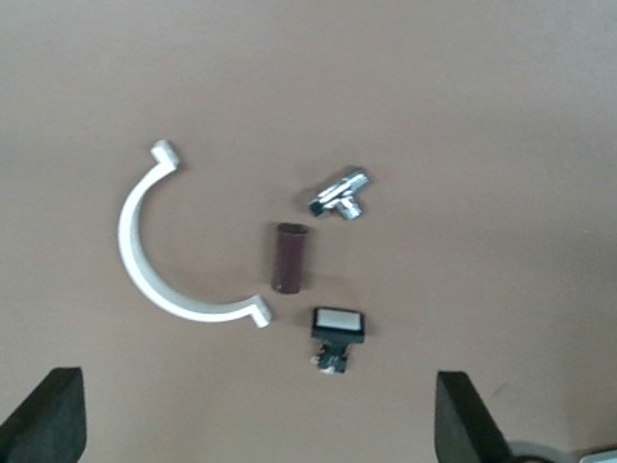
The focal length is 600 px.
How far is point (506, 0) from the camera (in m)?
0.507
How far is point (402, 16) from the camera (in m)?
0.515
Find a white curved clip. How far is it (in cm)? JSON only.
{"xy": [191, 309], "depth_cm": 57.5}
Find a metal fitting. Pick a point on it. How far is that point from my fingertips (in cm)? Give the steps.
Where the fingertips would meet: at (259, 404), depth: about 16.4 cm
Metal fitting: at (339, 196), depth: about 53.7 cm
Forward = object depth - fingertip depth = 53.7 - 16.4 = 37.3 cm
Right of the fingertips: about 4.8 cm
Down from the fingertips: about -4.7 cm
Straight-line distance = sqrt(forward^2 + right^2 + down^2) = sqrt(37.3^2 + 4.8^2 + (-4.7)^2) = 37.9 cm
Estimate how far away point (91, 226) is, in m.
0.580
